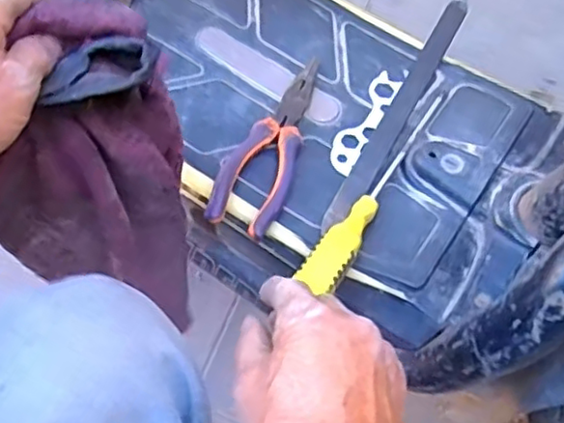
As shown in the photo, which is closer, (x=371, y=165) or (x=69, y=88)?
(x=69, y=88)

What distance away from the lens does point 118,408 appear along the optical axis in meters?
0.30

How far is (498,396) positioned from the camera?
0.58 meters

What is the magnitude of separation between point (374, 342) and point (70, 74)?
0.22m

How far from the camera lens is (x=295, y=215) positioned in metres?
0.51

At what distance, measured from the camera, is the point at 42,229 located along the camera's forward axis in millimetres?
446

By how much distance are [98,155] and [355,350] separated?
0.20 m

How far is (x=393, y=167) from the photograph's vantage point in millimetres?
528

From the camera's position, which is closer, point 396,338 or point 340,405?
point 340,405

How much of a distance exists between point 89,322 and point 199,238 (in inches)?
9.41

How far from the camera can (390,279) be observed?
47.9 cm

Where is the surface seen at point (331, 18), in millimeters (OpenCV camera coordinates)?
(47, -181, 609)

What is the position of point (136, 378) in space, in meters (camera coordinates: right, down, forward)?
(-0.070, 0.080, 0.308)

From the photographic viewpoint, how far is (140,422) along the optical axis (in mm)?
309

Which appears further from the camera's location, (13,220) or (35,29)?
(13,220)

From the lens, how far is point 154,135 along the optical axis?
419 millimetres

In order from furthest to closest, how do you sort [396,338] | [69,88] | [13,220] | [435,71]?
[435,71] > [396,338] > [13,220] > [69,88]

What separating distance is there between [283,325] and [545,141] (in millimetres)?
349

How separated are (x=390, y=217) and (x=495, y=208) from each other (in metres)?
0.08

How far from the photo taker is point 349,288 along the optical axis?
48.4 cm

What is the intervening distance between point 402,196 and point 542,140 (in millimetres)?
136

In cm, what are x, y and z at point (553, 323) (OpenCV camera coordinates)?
(14.7, 6.1, 35.7)

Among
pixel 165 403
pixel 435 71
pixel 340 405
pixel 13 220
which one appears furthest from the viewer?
pixel 435 71
